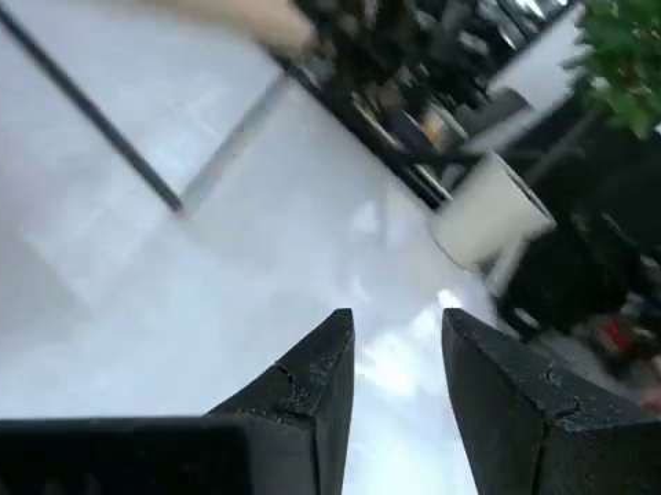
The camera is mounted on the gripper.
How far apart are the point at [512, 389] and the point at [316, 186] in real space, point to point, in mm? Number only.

488

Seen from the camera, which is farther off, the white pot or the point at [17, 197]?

white pot

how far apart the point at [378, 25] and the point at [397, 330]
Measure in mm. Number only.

345

